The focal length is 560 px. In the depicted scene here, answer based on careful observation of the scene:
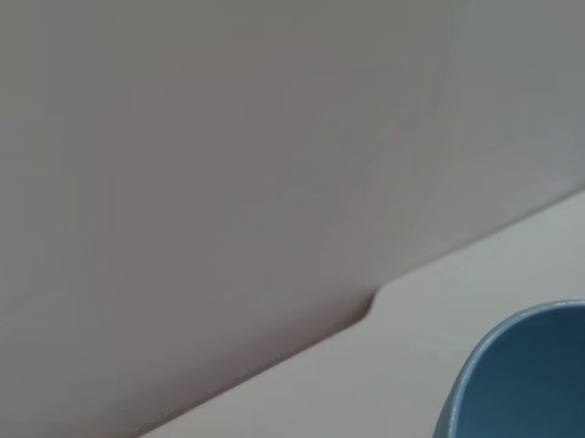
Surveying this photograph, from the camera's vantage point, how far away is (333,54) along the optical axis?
1.097 feet

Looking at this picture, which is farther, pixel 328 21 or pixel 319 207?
pixel 319 207

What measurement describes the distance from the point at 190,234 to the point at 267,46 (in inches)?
4.54

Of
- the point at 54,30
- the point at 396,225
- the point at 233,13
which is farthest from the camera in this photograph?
the point at 396,225

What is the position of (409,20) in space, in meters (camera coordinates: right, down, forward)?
(0.079, -0.130, 0.362)

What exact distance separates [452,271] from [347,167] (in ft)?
0.612

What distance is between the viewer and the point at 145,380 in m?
0.358

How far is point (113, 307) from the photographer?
31.6 cm

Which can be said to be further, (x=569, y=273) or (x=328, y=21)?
(x=569, y=273)

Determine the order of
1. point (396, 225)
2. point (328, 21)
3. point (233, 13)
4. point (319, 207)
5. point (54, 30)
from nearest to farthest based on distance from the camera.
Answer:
point (54, 30)
point (233, 13)
point (328, 21)
point (319, 207)
point (396, 225)

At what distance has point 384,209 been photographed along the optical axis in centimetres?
44.2

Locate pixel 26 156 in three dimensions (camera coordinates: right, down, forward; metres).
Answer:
(-0.115, -0.029, 0.249)

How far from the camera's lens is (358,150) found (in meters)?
0.390

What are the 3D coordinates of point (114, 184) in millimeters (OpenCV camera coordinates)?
(-87, -19, 282)

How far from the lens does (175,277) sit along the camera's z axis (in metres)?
0.336

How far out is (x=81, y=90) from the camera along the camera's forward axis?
9.88 inches

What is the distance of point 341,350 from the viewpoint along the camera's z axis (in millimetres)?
417

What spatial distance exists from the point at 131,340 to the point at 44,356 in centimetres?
5.0

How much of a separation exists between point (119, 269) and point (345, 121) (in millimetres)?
172

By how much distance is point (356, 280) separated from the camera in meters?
0.463

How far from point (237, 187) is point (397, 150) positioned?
0.471 ft

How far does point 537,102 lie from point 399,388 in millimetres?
302
